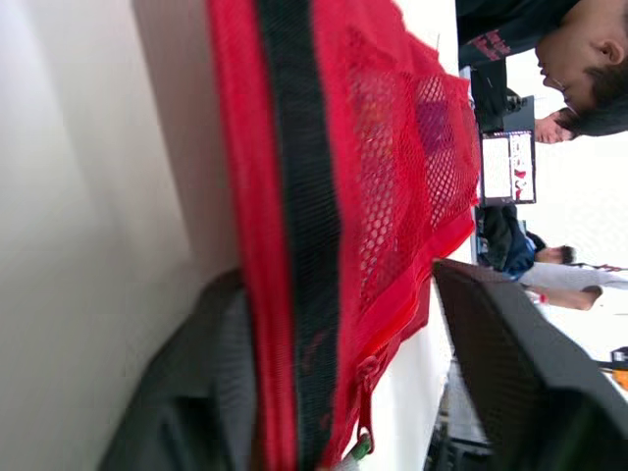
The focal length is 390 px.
Find the depth of the spot at pixel (118, 91).
A) 5.3in B) 2.8in
Answer: B
Please compute the straight-line distance between the spot at pixel (204, 134) and the spot at pixel (413, 213).
A) 4.6in B) 12.0in C) 7.4in D) 2.9in
Answer: A
I'm trying to figure out if the spot at pixel (462, 106) or the spot at pixel (122, 50) is closer to the camera. Which?
A) the spot at pixel (122, 50) B) the spot at pixel (462, 106)
Answer: A
Seen from the camera, which is farther off, the spot at pixel (413, 213) or the spot at pixel (147, 73)?
A) the spot at pixel (413, 213) B) the spot at pixel (147, 73)
Answer: A
I'd like the distance from the camera to the spot at pixel (204, 134).
A) 3.3in B) 2.0in
Answer: A
I want to know how far the spot at pixel (283, 158) is from the camera.
A) 3.3in B) 1.5in
Answer: A
